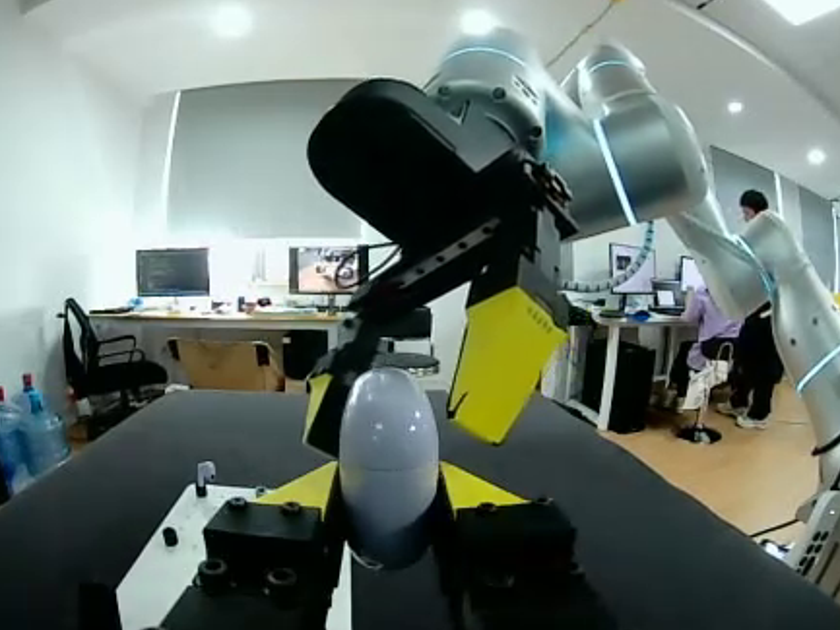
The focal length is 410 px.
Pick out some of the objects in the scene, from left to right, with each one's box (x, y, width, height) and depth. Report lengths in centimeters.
1. black office chair: [60, 299, 109, 139]; 193.2 cm
2. wooden desk: [89, 310, 258, 39]; 213.8 cm
3. computer monitor: [136, 248, 74, 49]; 257.0 cm
4. brown chair: [167, 337, 118, 55]; 151.7 cm
5. computer monitor: [289, 246, 80, 49]; 255.5 cm
6. black computer tower: [582, 339, 74, 95]; 209.9 cm
7. computer monitor: [609, 244, 47, 51]; 251.4 cm
8. computer monitor: [679, 256, 27, 35]; 289.8 cm

